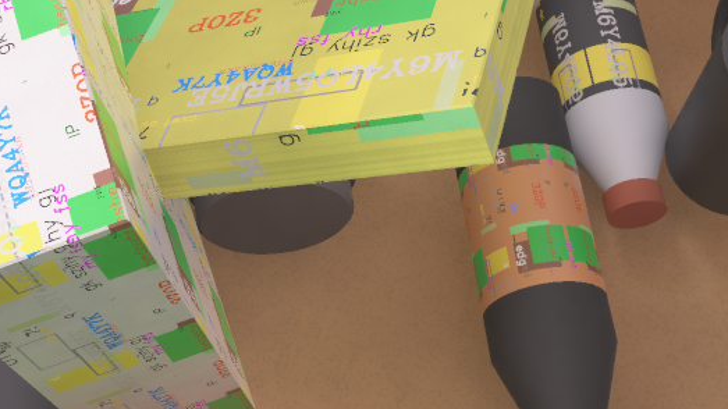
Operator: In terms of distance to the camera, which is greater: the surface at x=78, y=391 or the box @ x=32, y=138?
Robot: Looks like the surface at x=78, y=391.
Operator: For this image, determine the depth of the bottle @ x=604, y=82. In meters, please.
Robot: Approximately 0.714 metres.
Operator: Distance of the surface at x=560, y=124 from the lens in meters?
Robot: About 0.697 metres from the camera.
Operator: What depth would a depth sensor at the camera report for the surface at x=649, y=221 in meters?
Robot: It's roughly 0.715 metres from the lens.
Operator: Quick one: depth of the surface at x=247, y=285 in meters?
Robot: The depth is 0.690 metres.
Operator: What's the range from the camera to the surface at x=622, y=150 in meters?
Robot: Maybe 0.704 metres.
